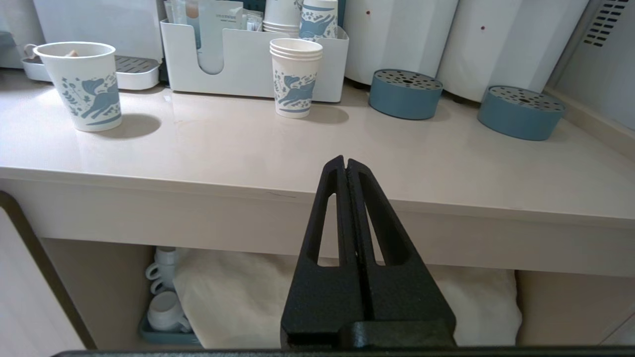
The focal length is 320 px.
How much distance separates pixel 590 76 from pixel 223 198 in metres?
0.759

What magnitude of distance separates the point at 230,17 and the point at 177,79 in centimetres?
12.9

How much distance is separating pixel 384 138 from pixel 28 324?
22.62 inches

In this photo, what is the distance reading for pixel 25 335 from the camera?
47.4 centimetres

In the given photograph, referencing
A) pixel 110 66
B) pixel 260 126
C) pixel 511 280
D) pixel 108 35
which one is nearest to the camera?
pixel 110 66

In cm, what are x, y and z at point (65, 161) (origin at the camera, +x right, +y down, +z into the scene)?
(-26.7, -2.0, 33.7)

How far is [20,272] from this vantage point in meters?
0.397

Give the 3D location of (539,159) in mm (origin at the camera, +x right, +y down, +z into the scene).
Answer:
(317, -31, 462)

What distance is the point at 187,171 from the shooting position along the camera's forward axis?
34.4 centimetres

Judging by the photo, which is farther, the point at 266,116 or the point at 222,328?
the point at 222,328

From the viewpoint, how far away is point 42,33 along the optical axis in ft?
1.757

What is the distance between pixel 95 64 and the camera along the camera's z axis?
352 millimetres

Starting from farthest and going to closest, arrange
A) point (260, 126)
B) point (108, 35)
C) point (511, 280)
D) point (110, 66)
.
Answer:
point (511, 280)
point (108, 35)
point (260, 126)
point (110, 66)

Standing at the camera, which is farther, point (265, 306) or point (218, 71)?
point (265, 306)

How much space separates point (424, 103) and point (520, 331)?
548 mm

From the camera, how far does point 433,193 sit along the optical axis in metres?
0.360

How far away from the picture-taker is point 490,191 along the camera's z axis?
37.6 centimetres

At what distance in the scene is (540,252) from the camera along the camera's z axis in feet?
1.297

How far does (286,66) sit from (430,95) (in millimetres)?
238

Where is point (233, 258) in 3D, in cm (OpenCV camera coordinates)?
(-16.9, 15.2, 63.9)

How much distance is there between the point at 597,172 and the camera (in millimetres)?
447

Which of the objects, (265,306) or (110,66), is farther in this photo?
(265,306)

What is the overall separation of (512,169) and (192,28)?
489 millimetres
